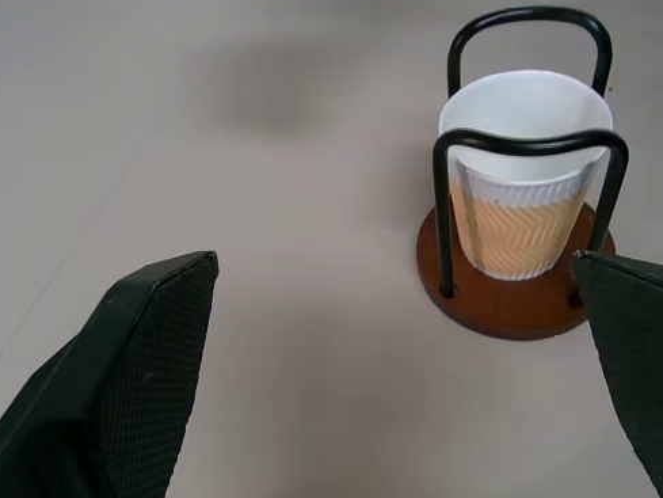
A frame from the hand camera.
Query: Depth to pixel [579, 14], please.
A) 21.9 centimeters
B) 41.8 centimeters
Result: A
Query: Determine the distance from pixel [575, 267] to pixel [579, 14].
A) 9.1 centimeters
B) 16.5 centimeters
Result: B
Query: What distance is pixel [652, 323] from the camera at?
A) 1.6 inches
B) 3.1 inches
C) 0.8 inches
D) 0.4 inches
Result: B
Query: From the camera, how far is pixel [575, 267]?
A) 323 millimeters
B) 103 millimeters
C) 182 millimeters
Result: B
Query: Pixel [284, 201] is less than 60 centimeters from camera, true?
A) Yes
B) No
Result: A
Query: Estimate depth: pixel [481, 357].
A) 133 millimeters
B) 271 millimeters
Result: B
